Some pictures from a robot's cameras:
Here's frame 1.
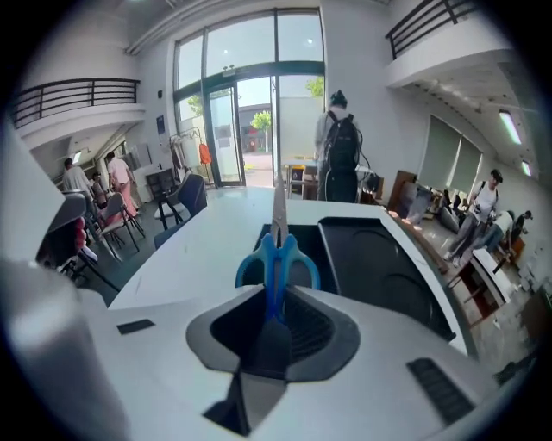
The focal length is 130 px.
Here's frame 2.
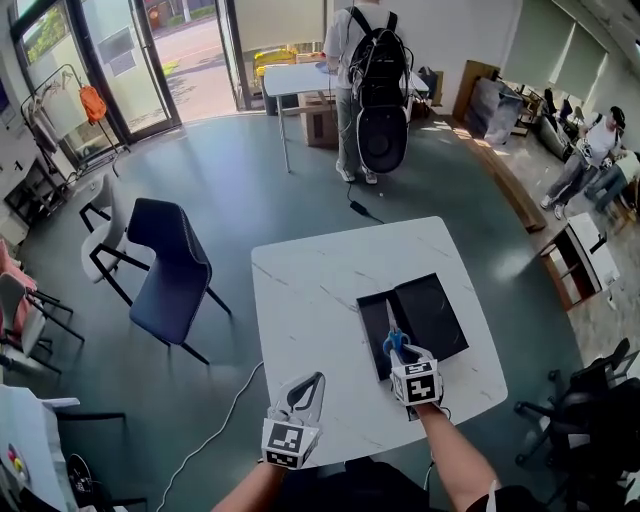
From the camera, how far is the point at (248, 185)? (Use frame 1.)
About 3.25 m.

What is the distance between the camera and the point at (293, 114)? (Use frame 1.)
About 2.25 m.

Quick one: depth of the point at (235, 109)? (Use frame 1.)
2.24 m, roughly.

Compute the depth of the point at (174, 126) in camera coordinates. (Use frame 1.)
Roughly 2.29 m from the viewpoint.

